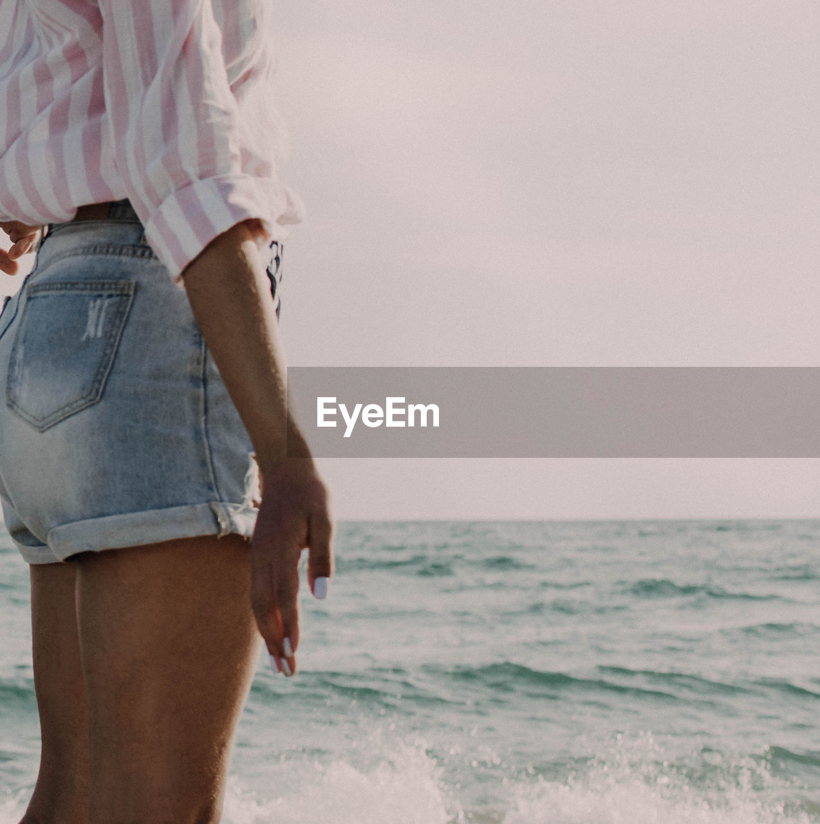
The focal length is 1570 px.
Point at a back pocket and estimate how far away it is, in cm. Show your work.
Position in the image: (65, 347)
Edges: (26, 420), (102, 280)
Size in pixels = √((102 - 26)² + (420 - 280)²) = 159 px
Real size ≈ 13.6 cm
Depth = focal length × real size / size in pixels = 1570 × 13.6 / 159 = 134.3 cm
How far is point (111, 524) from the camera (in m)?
1.301
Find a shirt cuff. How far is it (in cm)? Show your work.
Position in the image: (215, 215)
Edges: (146, 238), (289, 192)
Size in pixels = √((289 - 146)² + (238 - 192)²) = 150 px
Real size ≈ 12.3 cm
Depth = focal length × real size / size in pixels = 1570 × 12.3 / 150 = 128.7 cm
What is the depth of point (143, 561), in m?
1.305
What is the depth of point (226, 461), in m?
1.345
